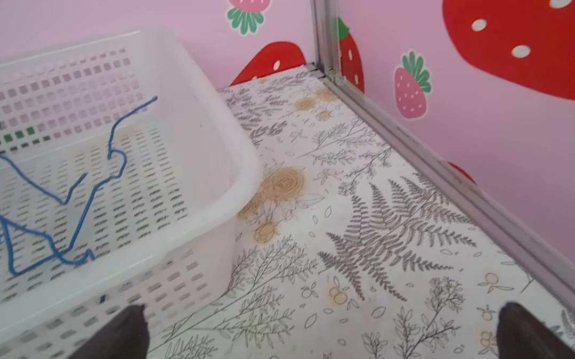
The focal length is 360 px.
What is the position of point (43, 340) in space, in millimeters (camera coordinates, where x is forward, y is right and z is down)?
(194, -113, 68)

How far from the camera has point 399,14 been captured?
1.204 ft

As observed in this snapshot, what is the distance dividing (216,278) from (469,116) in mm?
261

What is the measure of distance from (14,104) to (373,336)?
42.1 cm

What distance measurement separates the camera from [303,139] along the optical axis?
39.4cm

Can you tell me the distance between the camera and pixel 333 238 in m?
0.293

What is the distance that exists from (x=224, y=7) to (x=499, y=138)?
0.387 metres

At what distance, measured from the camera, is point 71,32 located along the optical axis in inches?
17.73

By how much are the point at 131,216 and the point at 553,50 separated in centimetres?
36.1

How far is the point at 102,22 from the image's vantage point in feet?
1.489

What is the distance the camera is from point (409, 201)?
1.010 ft

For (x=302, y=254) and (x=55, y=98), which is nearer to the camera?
(x=302, y=254)

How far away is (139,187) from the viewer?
37.2cm

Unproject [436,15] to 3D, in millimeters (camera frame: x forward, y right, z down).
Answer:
(315, 145, -148)

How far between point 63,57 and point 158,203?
0.206 metres

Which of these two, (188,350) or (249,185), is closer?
(249,185)

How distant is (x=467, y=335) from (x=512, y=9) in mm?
216

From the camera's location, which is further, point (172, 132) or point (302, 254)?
point (172, 132)

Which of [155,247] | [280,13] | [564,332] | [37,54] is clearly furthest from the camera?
[280,13]

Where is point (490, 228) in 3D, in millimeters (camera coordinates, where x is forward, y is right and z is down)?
(278, 162, 36)

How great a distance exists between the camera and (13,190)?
395 mm

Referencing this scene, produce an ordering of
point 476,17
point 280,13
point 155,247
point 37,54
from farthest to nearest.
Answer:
point 280,13, point 37,54, point 476,17, point 155,247

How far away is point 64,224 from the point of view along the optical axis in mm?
349
